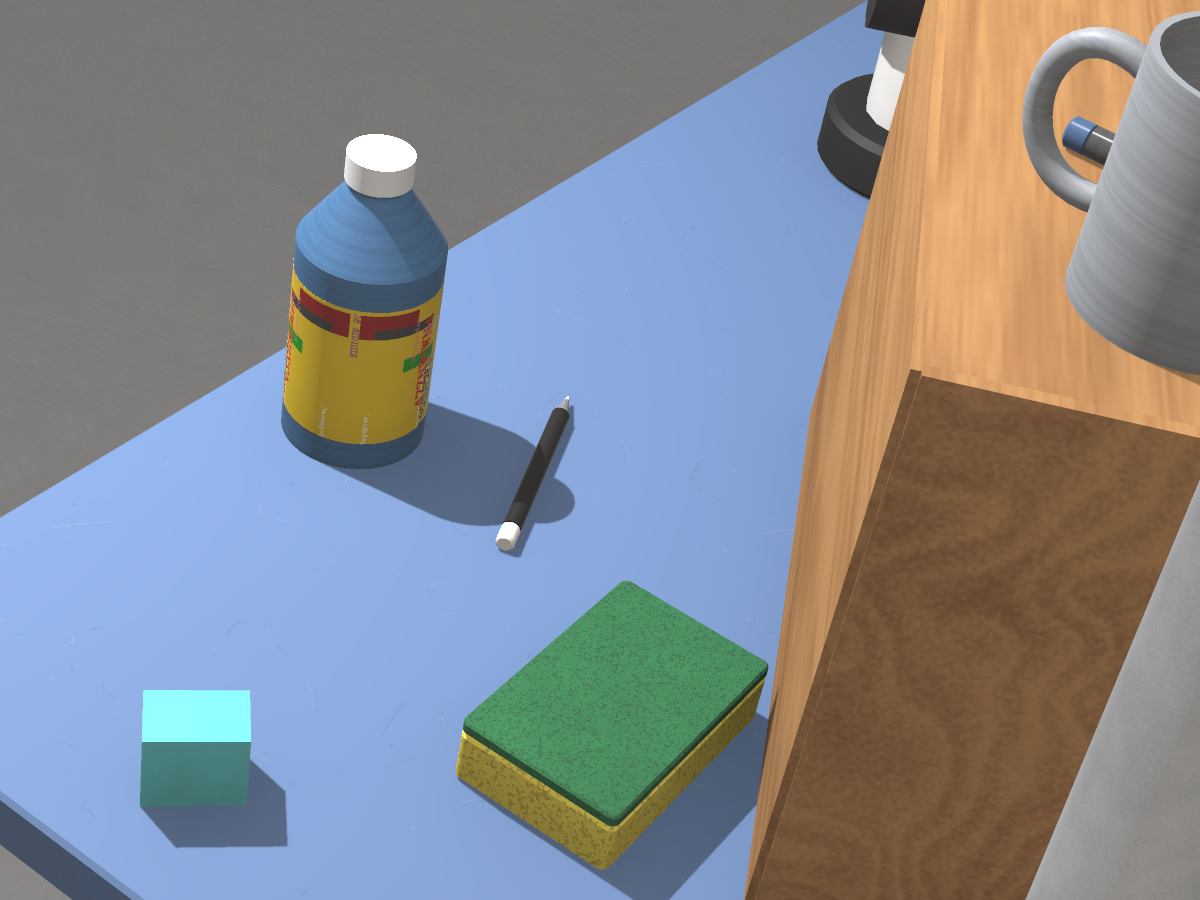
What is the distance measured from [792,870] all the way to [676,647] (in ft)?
0.380

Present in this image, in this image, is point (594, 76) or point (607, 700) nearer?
point (607, 700)

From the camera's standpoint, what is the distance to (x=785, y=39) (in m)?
3.223

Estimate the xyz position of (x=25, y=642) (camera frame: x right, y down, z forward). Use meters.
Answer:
(-0.232, 0.078, 0.847)

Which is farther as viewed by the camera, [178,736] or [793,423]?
[793,423]

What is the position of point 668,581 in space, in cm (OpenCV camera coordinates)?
(3.1, 5.9, 93.6)

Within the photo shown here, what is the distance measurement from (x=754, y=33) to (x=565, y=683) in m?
2.513

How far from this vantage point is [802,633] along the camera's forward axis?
80.9 centimetres

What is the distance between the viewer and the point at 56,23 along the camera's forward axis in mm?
2914

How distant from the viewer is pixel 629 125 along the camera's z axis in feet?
9.660

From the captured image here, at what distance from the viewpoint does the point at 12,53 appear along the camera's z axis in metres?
2.834

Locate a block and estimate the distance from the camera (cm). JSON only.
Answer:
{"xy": [195, 748], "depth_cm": 77.5}

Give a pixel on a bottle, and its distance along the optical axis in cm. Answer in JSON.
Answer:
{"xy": [364, 313], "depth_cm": 90.7}

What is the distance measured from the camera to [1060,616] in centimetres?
68.5

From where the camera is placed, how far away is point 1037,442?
0.645 m

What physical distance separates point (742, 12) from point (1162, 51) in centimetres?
267.3

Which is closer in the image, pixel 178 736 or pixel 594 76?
pixel 178 736

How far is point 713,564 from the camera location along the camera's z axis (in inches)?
37.40

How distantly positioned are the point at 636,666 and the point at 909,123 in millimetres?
245
